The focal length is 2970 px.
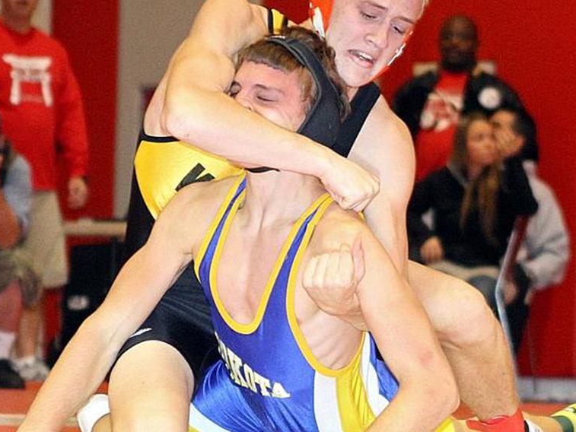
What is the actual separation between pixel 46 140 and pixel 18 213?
106 centimetres

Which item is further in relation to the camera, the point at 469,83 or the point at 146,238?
the point at 469,83

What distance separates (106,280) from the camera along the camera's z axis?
15257mm

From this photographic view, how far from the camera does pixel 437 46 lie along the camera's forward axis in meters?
16.5

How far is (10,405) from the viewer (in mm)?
10876

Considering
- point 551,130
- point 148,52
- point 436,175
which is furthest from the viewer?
point 148,52

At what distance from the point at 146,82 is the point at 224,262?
1519 centimetres

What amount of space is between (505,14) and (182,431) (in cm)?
1081

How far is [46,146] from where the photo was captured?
568 inches

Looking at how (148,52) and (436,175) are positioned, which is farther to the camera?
(148,52)

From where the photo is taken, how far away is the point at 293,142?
5.47 m

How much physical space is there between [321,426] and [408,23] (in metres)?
0.91

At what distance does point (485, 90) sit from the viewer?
13482 mm

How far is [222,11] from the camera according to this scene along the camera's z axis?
6651mm

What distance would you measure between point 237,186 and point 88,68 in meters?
15.1

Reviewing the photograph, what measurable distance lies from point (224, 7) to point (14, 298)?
7012mm

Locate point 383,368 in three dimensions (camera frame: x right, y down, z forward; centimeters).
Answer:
(20, 33, 639)

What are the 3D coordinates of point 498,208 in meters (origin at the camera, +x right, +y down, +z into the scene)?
(0.95, -0.04, 13.44)

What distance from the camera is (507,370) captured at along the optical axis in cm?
683

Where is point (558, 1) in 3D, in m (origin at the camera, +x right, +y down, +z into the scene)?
(1.46, -1.16, 16.00)

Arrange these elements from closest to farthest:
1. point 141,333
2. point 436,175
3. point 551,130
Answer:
point 141,333 → point 436,175 → point 551,130

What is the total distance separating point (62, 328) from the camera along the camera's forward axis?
595 inches
